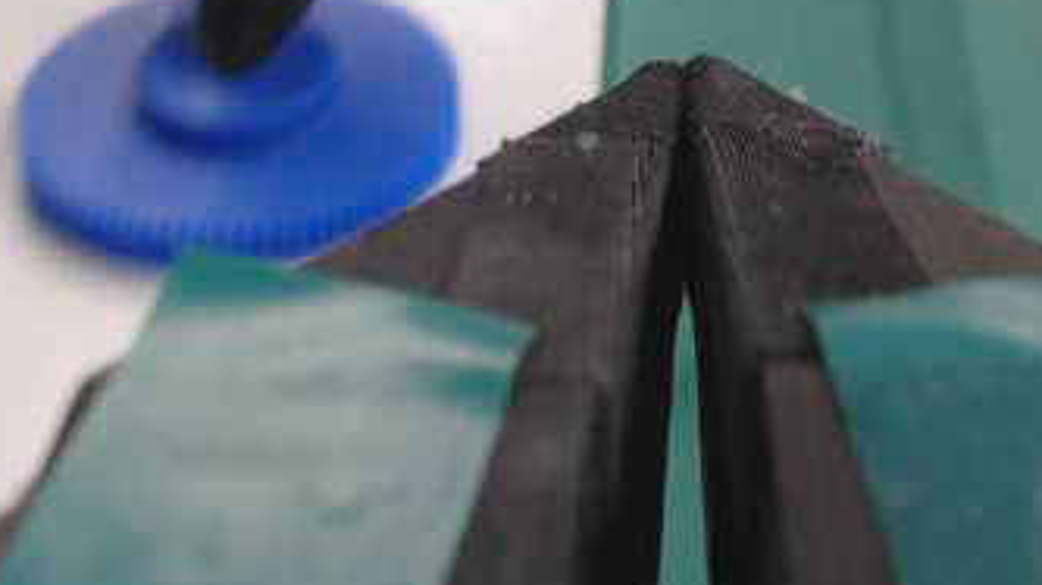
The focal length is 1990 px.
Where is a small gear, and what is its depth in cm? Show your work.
Location: (377, 139)
Edge pixels: (16, 128), (457, 119)
Span in pixels = √((457 - 16)² + (128 - 119)²) = 441 px
Real span ≈ 11.6 cm
Distance from the camera = focal length × real span / span in pixels = 1990 × 11.6 / 441 = 52.3 cm
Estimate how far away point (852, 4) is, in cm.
61.2
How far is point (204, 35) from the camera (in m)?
0.526
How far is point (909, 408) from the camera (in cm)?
8.0
